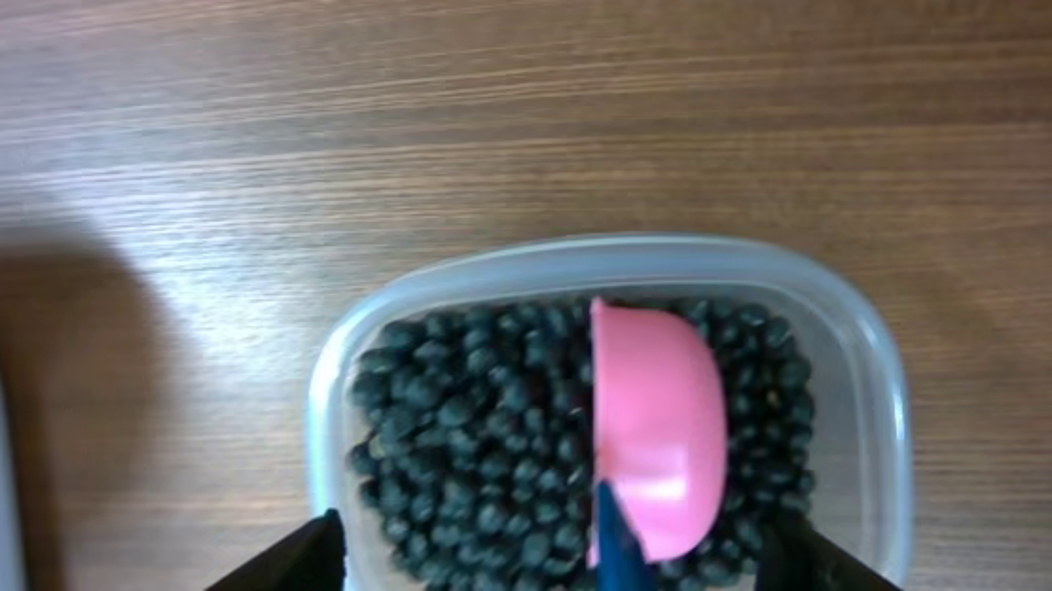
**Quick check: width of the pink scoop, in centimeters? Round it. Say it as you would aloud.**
Four centimetres

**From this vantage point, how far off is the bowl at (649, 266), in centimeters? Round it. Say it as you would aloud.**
Sixteen centimetres

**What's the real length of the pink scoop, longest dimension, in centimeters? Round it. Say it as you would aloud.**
Seven centimetres

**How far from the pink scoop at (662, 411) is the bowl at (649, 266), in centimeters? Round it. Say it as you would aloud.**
Four centimetres

